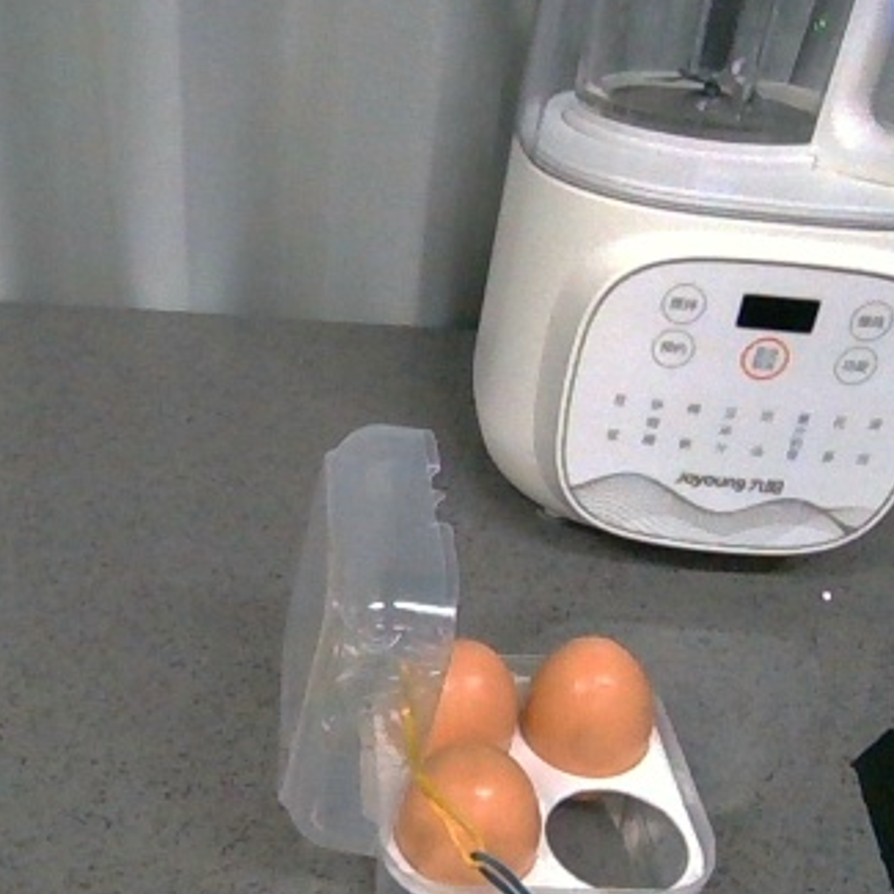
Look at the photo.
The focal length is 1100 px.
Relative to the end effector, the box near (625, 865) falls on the right.
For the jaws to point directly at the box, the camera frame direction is down.
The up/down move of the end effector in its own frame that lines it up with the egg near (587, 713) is 157 mm down.
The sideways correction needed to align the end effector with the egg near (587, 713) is 75 mm right.
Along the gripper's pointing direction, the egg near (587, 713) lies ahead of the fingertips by 188 mm.
